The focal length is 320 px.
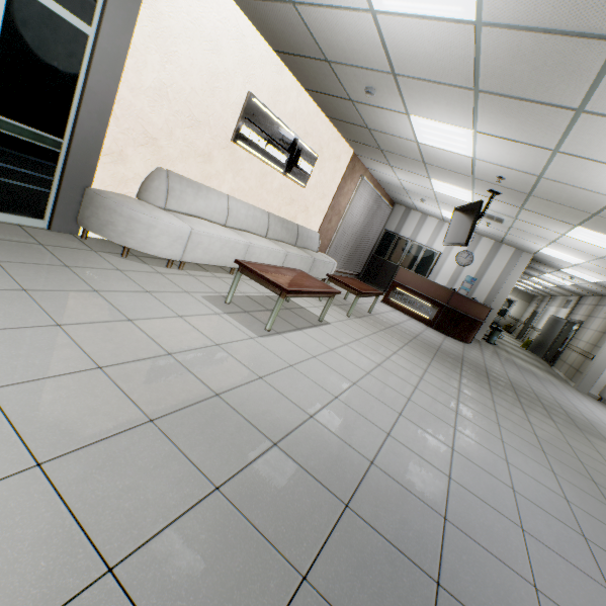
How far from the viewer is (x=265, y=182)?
19.9ft

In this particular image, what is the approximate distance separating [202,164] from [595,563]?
5714 mm

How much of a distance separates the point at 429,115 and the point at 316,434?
15.2ft

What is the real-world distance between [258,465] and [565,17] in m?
3.65

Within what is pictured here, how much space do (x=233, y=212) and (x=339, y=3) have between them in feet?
9.97

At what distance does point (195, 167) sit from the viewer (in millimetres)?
4672

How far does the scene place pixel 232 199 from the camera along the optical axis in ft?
17.5

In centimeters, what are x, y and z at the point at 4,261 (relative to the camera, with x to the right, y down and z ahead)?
(-235, -33, 250)

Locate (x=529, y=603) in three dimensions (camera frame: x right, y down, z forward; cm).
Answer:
(114, 151, 167)

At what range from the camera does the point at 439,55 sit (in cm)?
329

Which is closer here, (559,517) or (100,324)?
(100,324)

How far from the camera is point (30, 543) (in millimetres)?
1006

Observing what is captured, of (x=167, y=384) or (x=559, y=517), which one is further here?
(x=559, y=517)

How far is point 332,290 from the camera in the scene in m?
4.51

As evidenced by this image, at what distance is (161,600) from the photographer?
102 centimetres

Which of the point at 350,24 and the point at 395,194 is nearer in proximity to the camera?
the point at 350,24

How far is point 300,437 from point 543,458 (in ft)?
10.4

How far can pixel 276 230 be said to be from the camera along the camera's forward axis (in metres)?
6.61

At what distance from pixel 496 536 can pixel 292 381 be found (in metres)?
1.65

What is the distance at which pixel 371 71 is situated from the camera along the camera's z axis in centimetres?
414

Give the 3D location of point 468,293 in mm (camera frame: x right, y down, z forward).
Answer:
(5928, -334, 11710)

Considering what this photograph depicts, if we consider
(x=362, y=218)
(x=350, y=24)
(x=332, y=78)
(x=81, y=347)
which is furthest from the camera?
(x=362, y=218)

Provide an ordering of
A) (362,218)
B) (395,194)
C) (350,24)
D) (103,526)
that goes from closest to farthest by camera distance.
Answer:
(103,526) → (350,24) → (362,218) → (395,194)
